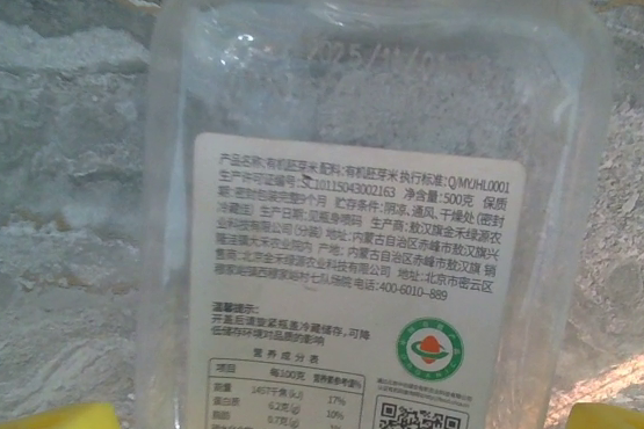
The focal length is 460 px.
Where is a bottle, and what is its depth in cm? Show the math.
Pixel: (471, 132)
Edge pixels: (143, 252), (575, 265)
Apparent size = √((575 - 143)² + (265 - 252)²) = 432 px
Real size ≈ 13.2 cm
Depth = focal length × real size / apparent size = 460 × 13.2 / 432 = 14.1 cm
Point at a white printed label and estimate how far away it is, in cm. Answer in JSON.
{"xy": [349, 266], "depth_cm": 13.9}
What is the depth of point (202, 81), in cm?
13.3
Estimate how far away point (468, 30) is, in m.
0.123
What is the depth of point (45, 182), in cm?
14.4
